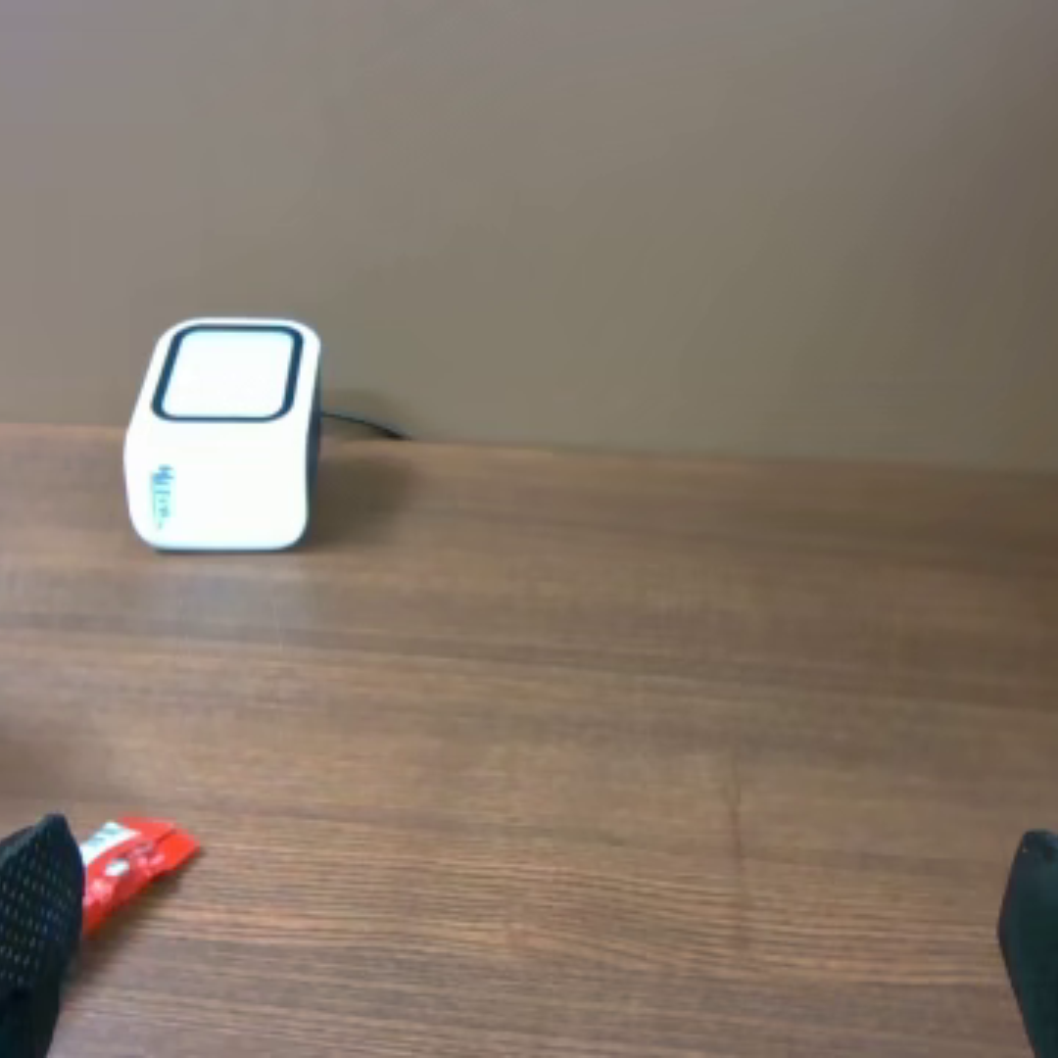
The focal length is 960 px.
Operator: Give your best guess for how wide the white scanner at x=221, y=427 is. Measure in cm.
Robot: 9.5 centimeters, roughly.
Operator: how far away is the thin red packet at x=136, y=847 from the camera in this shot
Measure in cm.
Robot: Roughly 30.6 centimeters from the viewpoint.
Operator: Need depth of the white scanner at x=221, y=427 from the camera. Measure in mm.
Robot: That's 476 millimeters.
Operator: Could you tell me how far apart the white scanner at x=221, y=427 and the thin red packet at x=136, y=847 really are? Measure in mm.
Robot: 231 millimeters or so.
